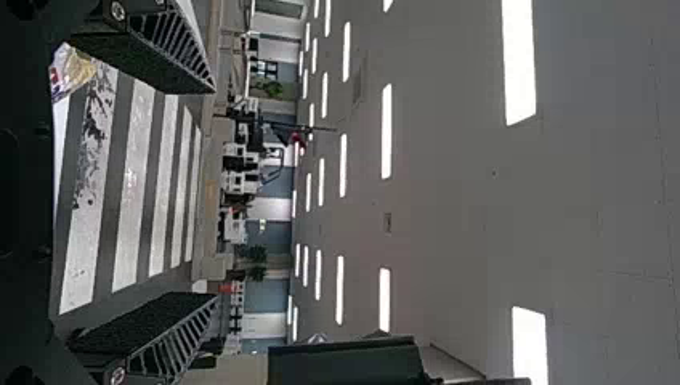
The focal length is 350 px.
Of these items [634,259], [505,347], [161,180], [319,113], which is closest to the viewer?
[634,259]

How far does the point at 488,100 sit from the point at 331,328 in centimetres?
580.4

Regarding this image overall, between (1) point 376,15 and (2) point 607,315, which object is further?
(1) point 376,15

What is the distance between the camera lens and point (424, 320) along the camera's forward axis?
10.995ft

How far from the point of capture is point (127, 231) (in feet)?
9.738

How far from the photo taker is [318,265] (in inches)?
339.75

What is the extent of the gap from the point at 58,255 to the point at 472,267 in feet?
8.835

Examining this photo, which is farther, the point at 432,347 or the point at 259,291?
the point at 259,291

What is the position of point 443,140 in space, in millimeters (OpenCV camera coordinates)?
(889, -460, 3162)

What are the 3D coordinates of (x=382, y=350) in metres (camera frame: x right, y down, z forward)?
(0.175, 0.754, 1.639)

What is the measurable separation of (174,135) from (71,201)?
2.410 meters

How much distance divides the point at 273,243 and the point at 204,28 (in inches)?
356.71

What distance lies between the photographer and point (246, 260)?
43.886 ft

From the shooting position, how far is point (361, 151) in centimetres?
574.6

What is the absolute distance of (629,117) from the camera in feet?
5.008

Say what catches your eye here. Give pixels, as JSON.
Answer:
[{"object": "yellow bag", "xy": [76, 72]}]

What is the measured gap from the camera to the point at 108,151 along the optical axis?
2.504m

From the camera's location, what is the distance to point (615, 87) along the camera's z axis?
5.244 ft
